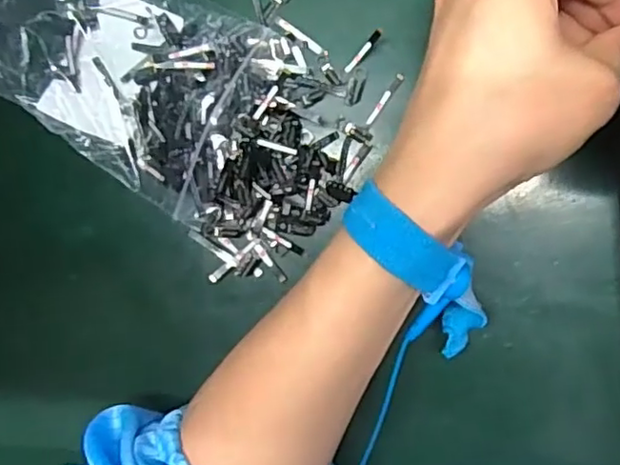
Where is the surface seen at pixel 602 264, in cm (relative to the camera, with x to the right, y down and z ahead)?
(13.4, 1.4, 28.5)

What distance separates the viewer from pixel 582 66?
0.210 meters

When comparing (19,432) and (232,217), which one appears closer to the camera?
(232,217)

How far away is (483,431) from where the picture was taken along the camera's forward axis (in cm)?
29.2

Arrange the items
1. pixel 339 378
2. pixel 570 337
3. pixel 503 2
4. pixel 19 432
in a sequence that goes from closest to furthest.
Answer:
pixel 503 2, pixel 339 378, pixel 570 337, pixel 19 432

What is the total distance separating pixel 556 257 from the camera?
0.934 feet

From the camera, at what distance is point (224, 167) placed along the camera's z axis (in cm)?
27.8

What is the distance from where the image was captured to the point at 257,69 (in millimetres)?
275

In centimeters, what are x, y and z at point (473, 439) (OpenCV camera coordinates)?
(7.6, 9.6, 29.2)

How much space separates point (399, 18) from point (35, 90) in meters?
0.177

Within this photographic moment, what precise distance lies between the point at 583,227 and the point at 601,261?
18 mm

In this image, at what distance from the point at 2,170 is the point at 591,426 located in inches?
12.32

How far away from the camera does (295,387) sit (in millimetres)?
233

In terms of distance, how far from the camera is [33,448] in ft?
1.079

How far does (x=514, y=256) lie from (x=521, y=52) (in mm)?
108

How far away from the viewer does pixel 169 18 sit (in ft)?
0.985

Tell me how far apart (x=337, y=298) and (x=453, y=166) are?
0.062 meters

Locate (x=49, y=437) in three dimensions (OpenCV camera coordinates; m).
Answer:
(-0.136, 0.107, 0.329)

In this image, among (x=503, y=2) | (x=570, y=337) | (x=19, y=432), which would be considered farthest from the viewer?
(x=19, y=432)

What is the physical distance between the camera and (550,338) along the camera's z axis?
11.35 inches

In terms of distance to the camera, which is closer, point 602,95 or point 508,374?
point 602,95

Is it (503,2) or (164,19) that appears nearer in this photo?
(503,2)

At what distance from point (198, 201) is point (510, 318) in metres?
0.153
